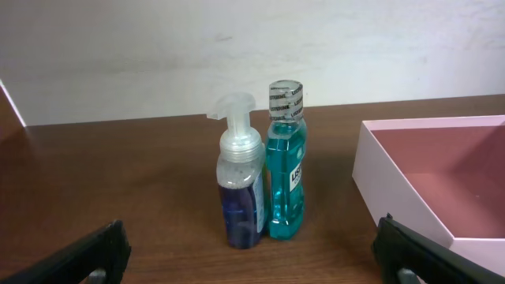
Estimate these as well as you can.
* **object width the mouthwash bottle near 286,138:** 3 cm
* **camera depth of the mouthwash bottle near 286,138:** 24 cm
